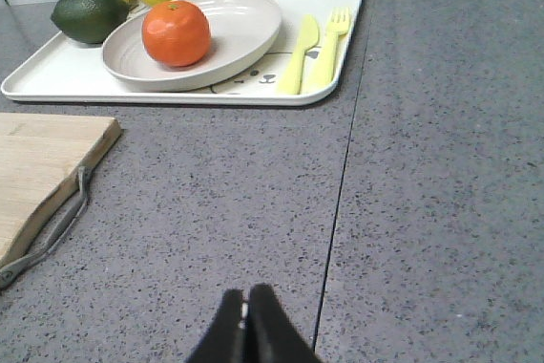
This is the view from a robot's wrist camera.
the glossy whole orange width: 7 centimetres
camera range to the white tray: 55 centimetres
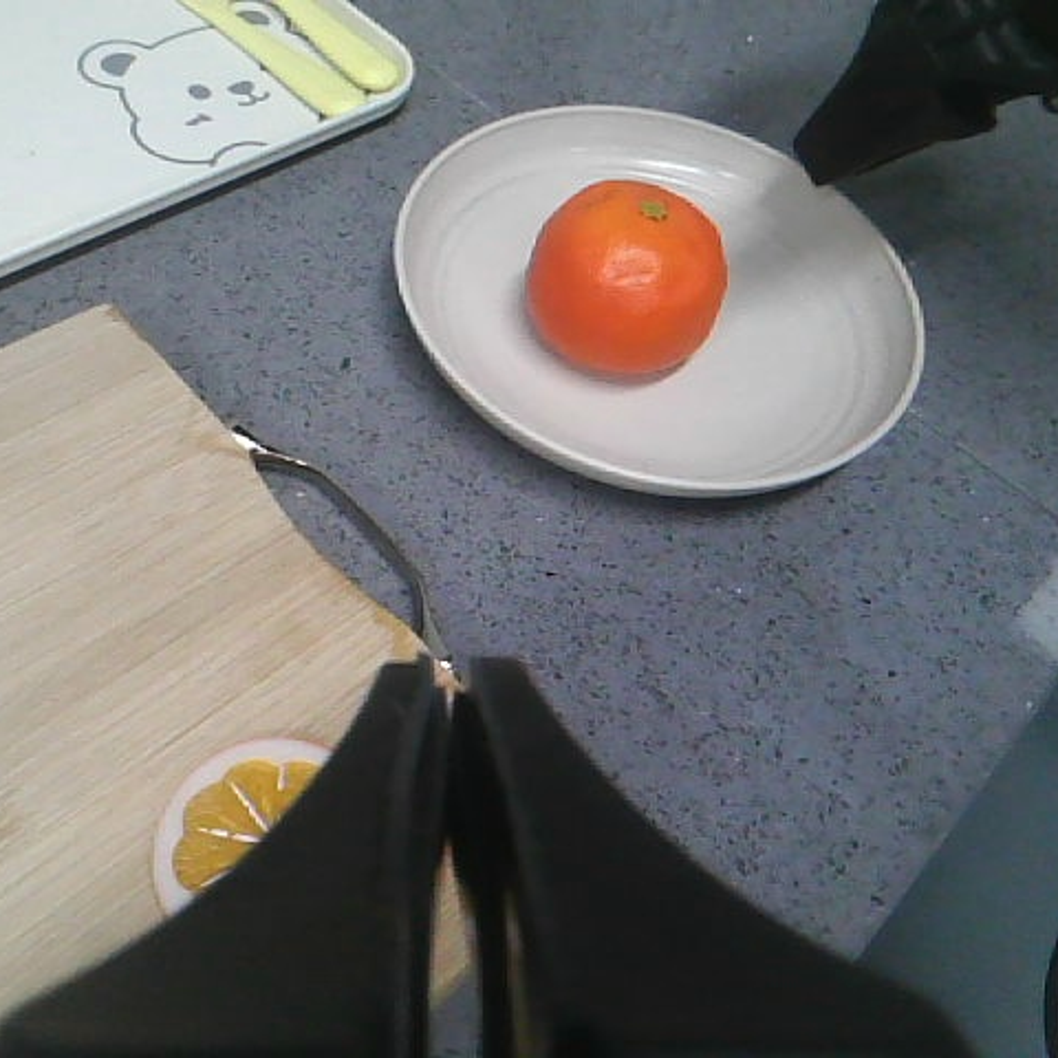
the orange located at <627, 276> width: 7 centimetres
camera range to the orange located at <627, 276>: 36 centimetres
